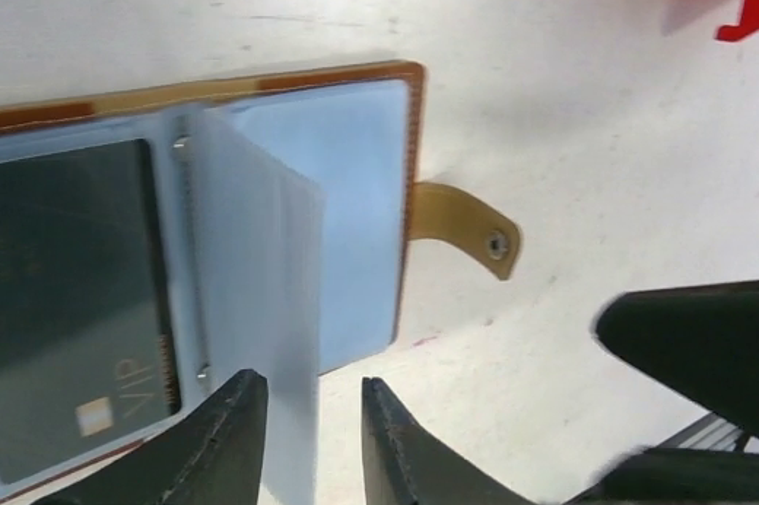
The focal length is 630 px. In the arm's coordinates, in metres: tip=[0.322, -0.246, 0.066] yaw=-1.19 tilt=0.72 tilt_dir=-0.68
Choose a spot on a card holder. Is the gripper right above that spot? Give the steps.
Card holder: pixel (105, 248)
Spot straight below the gripper: (270, 352)
Error right in the picture ≈ -0.028 m
Error up in the picture ≈ 0.025 m
Picture right, in the arm's axes = (cos(yaw), sin(yaw)) = (cos(-1.19), sin(-1.19)) = (0.372, -0.928)
Picture up, in the arm's axes = (-sin(yaw), cos(yaw)) = (0.928, 0.372)
Move = error right × picture right + error up × picture up = -0.028 × (0.372, -0.928) + 0.025 × (0.928, 0.372) = (0.013, 0.035) m
Goal = tip + move = (0.322, -0.246) + (0.013, 0.035) = (0.335, -0.211) m
Length of the move = √(0.013² + 0.035²) = 0.037 m
Lined up (within 0.02 m)? 0.037 ≥ 0.02, so no
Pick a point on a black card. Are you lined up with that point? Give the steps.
Black card: pixel (37, 226)
Spot straight below the gripper: (270, 352)
Error right in the picture ≈ -0.042 m
Error up in the picture ≈ 0.035 m
Picture right, in the arm's axes = (cos(yaw), sin(yaw)) = (cos(-1.19), sin(-1.19)) = (0.372, -0.928)
Picture up, in the arm's axes = (-sin(yaw), cos(yaw)) = (0.928, 0.372)
Move = error right × picture right + error up × picture up = -0.042 × (0.372, -0.928) + 0.035 × (0.928, 0.372) = (0.017, 0.052) m
Goal = tip + move = (0.322, -0.246) + (0.017, 0.052) = (0.339, -0.194) m
Length of the move = √(0.017² + 0.052²) = 0.055 m
Lined up (within 0.02 m)? 0.055 ≥ 0.02, so no
